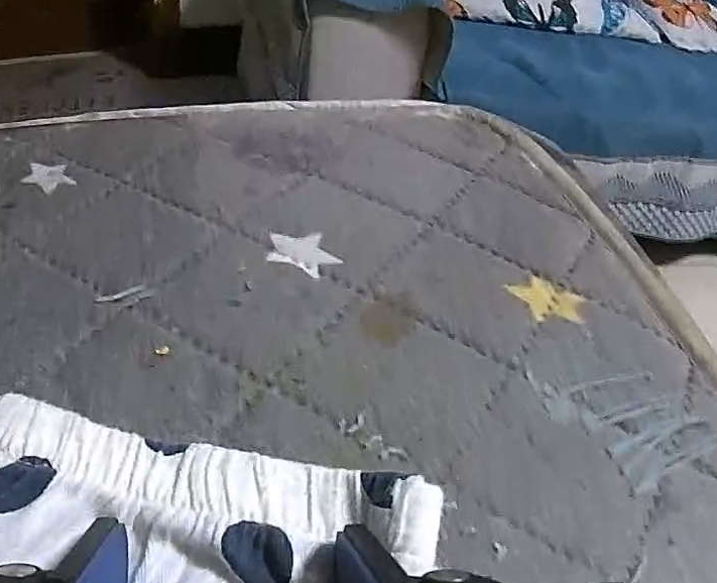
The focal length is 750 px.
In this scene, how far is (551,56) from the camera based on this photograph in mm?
1386

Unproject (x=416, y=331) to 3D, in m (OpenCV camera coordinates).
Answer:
(0.018, 0.012, 0.226)

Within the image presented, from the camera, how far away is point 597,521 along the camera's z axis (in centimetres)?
17.8

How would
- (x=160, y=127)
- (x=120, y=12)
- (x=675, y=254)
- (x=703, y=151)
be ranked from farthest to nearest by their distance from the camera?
(x=120, y=12) → (x=675, y=254) → (x=703, y=151) → (x=160, y=127)

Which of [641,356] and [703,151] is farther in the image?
[703,151]

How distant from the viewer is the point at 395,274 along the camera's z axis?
0.25 m

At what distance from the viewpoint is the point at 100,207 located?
0.26m

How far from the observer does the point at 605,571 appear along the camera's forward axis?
16.7 centimetres

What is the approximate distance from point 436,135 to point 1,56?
2081 millimetres

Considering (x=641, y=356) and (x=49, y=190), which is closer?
(x=641, y=356)

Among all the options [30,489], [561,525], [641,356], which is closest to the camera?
[30,489]

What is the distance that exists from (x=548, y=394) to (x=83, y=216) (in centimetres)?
16.9

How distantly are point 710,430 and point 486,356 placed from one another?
0.07 meters

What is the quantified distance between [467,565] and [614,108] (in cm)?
128.7

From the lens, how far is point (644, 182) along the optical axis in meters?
1.34

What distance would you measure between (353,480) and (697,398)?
11.9 centimetres

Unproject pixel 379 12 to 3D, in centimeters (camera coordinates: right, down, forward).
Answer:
(4.3, -42.1, 108.3)

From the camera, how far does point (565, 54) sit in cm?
142.2

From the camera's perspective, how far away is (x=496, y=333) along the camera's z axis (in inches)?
9.04

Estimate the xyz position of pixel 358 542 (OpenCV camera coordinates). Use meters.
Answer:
(0.001, 0.045, 0.130)

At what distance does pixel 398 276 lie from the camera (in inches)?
9.68

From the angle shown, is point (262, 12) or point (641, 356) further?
point (262, 12)

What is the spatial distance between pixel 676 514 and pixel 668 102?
4.504 ft
